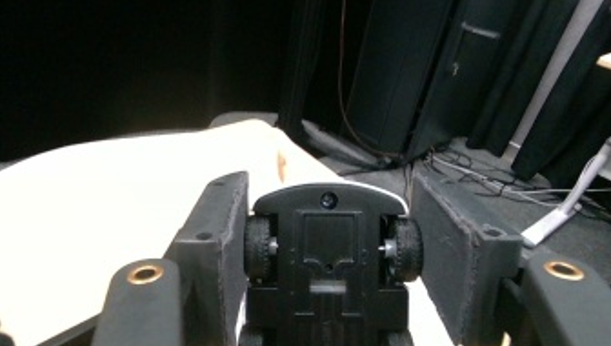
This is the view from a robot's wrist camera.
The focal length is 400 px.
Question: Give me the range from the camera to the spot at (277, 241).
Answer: 9.4 cm

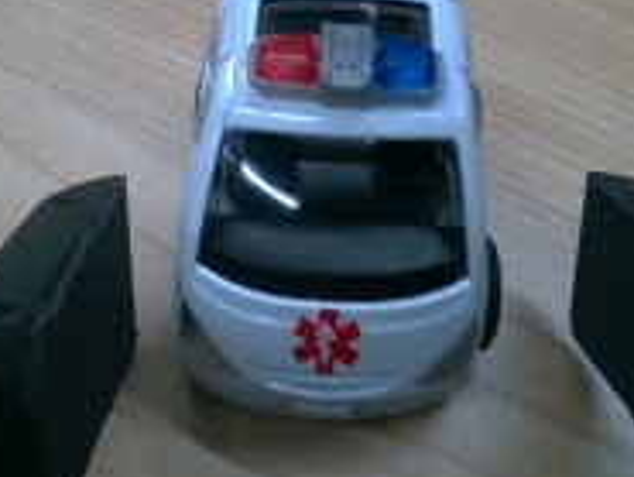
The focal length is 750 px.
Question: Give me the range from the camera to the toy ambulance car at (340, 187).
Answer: 8.2 cm

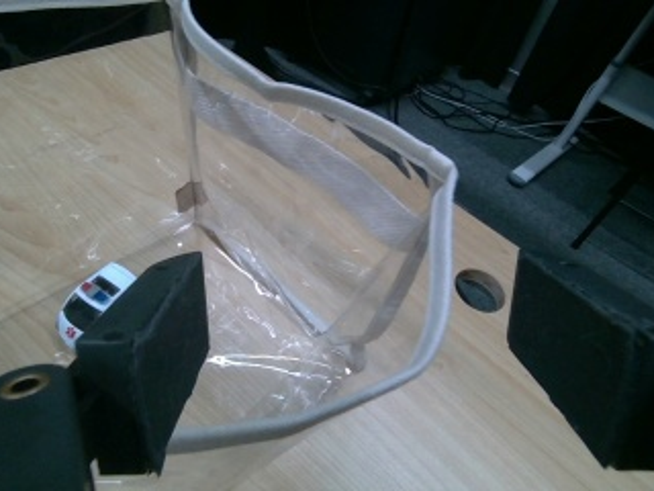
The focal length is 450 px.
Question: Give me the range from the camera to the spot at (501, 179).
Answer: 156.5 cm

